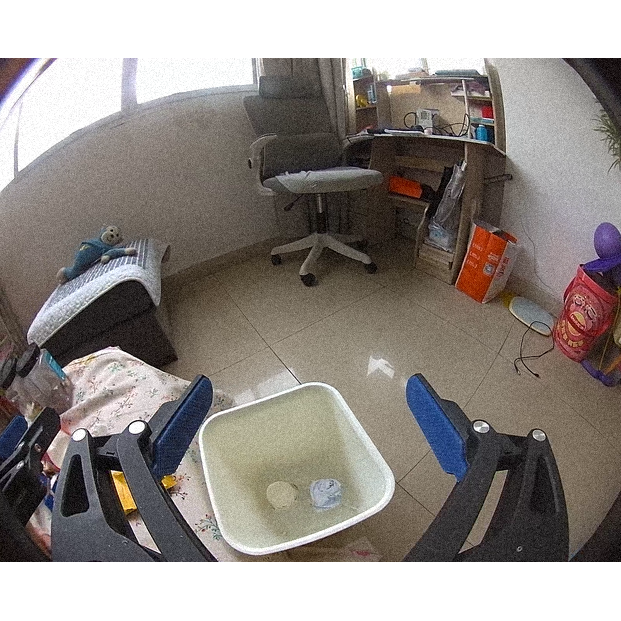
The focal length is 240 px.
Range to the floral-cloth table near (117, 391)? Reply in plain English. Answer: 33.9 cm or so.
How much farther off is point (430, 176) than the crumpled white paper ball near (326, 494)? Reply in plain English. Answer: I'd say 77.0 cm.
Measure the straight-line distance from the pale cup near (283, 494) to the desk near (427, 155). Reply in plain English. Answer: Roughly 159.0 cm.
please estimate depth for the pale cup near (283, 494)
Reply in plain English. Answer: About 36.0 cm.
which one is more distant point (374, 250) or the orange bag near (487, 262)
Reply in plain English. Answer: Point (374, 250), it's more distant.
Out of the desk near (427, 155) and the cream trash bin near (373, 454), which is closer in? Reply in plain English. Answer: Going with the cream trash bin.
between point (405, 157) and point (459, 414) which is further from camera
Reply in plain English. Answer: Point (405, 157) is further away.
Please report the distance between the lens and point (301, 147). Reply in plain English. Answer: The depth is 100.0 cm.
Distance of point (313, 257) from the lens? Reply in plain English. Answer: Roughly 112.5 cm.
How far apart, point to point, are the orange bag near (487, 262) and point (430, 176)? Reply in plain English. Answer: approx 66.4 cm
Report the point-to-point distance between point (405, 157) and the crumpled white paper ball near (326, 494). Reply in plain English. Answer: About 159.2 cm, straight-line.
